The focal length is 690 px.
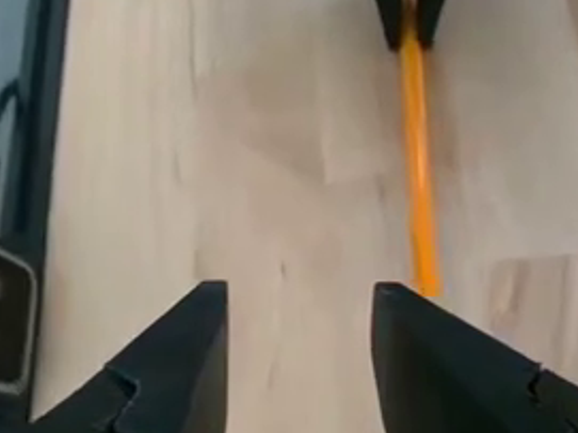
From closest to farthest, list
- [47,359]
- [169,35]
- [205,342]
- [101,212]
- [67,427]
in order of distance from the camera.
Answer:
1. [67,427]
2. [205,342]
3. [47,359]
4. [101,212]
5. [169,35]

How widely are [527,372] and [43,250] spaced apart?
0.675 ft

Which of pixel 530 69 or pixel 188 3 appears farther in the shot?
pixel 188 3

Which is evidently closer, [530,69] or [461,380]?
[461,380]

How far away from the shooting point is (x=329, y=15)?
0.27m

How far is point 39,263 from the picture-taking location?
0.24 meters

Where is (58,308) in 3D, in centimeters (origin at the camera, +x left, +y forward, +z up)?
(8.1, 23.8, -3.2)

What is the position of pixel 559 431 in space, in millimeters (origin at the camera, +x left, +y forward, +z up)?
(-24, 65, -19)

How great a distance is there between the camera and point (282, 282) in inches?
9.07

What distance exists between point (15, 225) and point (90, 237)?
3.0 centimetres

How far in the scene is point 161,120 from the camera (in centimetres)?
26.4

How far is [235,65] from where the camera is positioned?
0.27 metres

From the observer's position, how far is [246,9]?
280mm

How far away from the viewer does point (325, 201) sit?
0.788ft

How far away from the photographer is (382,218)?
235mm

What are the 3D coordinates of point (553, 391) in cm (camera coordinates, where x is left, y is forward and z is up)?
(-2.7, 7.3, -1.8)

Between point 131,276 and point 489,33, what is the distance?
157 millimetres

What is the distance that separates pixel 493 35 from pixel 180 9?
0.412ft

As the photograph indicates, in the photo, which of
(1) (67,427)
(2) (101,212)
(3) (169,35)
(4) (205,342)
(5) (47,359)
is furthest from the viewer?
(3) (169,35)

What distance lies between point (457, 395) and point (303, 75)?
200 millimetres

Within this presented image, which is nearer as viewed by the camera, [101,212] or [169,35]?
[101,212]

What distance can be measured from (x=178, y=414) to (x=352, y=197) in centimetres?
17.9

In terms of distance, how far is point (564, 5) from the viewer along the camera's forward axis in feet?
0.85
